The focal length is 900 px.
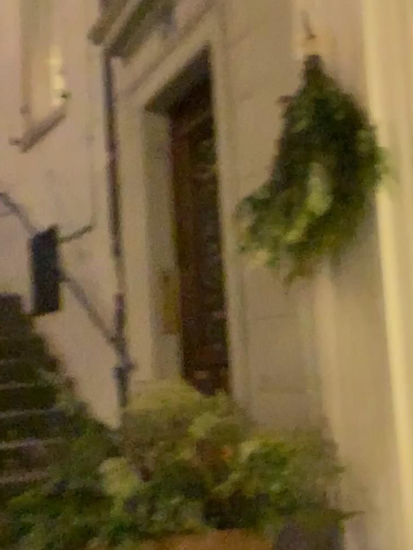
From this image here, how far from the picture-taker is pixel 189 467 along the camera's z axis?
2.61 m

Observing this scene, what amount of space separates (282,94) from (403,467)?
4.55 ft

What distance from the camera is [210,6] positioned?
3846 mm

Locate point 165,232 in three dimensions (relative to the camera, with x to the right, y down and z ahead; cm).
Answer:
(-22, -22, 473)

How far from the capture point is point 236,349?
142 inches

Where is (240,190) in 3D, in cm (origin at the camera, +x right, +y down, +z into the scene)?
(13, -33, 349)

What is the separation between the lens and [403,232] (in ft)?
8.09

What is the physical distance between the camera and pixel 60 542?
2598mm

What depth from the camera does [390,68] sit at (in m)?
2.53

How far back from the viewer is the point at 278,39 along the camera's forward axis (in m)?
3.18

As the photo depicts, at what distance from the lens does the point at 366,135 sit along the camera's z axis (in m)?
2.55

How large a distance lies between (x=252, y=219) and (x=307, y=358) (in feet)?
2.13

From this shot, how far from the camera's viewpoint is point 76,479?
2.61 meters

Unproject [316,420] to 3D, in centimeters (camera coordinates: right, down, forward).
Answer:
(37, 49, 302)
